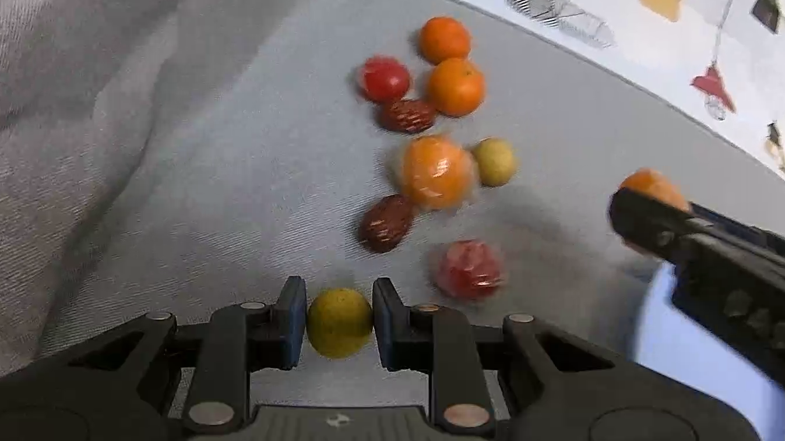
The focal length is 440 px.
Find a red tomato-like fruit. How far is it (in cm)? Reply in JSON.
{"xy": [384, 79], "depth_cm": 25.4}
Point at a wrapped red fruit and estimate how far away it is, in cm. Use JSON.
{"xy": [468, 268], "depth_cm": 18.9}
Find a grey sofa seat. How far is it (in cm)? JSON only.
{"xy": [250, 155], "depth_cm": 23.4}
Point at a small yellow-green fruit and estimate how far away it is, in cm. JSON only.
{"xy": [340, 322], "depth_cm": 12.9}
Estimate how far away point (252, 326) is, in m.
0.100
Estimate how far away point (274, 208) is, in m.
0.218
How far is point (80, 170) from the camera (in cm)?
14.7
